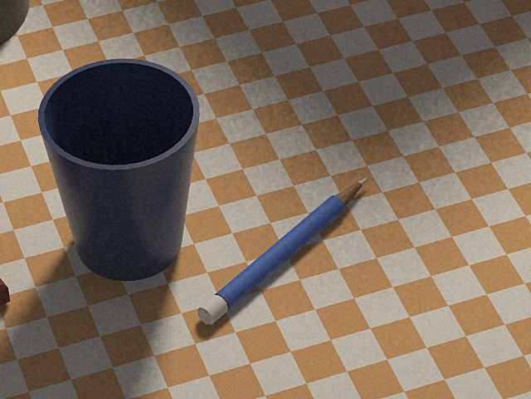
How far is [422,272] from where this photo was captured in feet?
3.076

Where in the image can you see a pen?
(276, 255)

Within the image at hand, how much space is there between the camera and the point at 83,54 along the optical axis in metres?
1.051

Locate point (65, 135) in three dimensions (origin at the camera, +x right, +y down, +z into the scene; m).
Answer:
(-0.098, -0.031, 0.917)

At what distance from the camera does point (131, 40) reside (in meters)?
1.059

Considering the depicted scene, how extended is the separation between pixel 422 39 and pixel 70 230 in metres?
0.248

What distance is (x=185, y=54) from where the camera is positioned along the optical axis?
105.1cm

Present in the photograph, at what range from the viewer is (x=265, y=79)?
103.6 cm

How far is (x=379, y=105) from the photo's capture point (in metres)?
1.022

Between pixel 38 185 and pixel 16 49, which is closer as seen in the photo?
pixel 38 185

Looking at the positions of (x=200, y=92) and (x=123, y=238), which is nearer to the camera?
(x=123, y=238)

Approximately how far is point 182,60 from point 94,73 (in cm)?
14.1

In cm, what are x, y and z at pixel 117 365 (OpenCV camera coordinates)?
(-7.0, 7.9, 89.7)

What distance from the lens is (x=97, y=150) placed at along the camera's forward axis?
3.084ft

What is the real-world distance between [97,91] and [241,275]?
11.4 centimetres

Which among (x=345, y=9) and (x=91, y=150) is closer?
(x=91, y=150)

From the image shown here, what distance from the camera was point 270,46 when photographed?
105.5 centimetres

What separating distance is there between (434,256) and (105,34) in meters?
0.243
